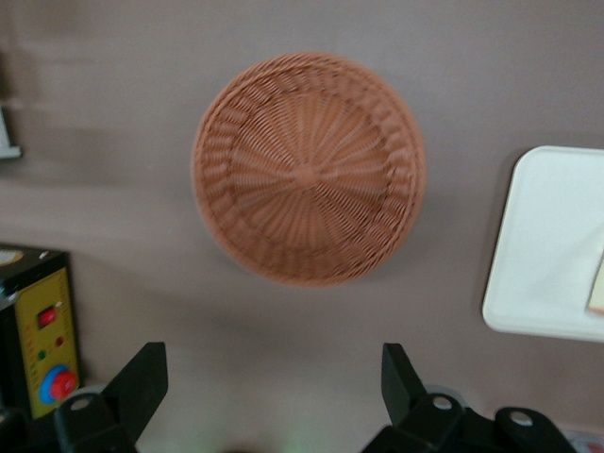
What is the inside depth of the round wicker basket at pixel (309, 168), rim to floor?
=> 46 millimeters
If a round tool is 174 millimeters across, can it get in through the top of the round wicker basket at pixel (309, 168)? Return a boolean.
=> true
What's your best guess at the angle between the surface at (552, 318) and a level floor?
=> 2°
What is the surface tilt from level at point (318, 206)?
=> 1°
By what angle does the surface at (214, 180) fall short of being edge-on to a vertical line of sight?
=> 35°
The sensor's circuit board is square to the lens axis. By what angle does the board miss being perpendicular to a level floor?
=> 73°
